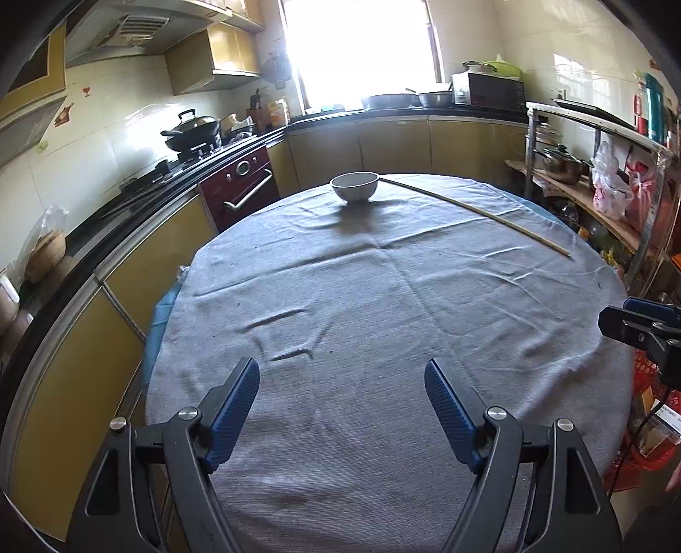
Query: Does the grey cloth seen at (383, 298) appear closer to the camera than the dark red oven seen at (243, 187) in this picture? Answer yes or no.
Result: yes
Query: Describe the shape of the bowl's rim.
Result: Round
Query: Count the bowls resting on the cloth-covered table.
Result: There is one bowl on the table.
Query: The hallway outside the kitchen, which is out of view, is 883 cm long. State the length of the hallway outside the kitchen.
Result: The hallway is 883 cm long.
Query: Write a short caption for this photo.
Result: Bowl and stick on a kitchen table
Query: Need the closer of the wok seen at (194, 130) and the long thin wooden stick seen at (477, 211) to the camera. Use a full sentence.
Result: Looking at the wok seen at (194, 130) and the long thin wooden stick seen at (477, 211), what sits nearer the lens is the long thin wooden stick.
